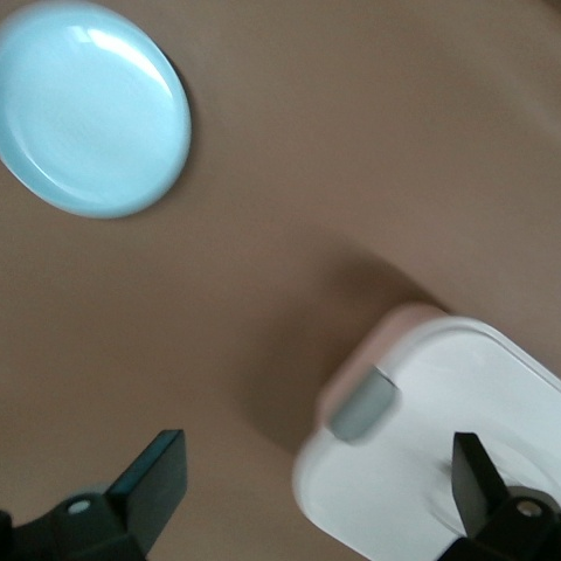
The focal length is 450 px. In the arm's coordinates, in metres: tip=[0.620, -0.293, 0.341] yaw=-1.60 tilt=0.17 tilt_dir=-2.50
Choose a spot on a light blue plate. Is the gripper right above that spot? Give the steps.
Light blue plate: at (82, 104)
Spot straight below the gripper: (304, 275)
Gap right in the picture ≈ -0.207 m
Gap up in the picture ≈ 0.178 m
Picture right, in the arm's axes = (cos(yaw), sin(yaw)) = (cos(-1.60), sin(-1.60)) = (-0.029, -1.000)
Picture up, in the arm's axes = (-sin(yaw), cos(yaw)) = (1.000, -0.029)
Move = gap right · picture right + gap up · picture up = -0.207 · (-0.029, -1.000) + 0.178 · (1.000, -0.029) = (0.184, 0.202) m
Goal = tip + move = (0.620, -0.293) + (0.184, 0.202) = (0.804, -0.091) m
Length of the move = √(0.184² + 0.202²) = 0.273 m
Lined up (within 0.02 m)? 0.273 ≥ 0.02, so no
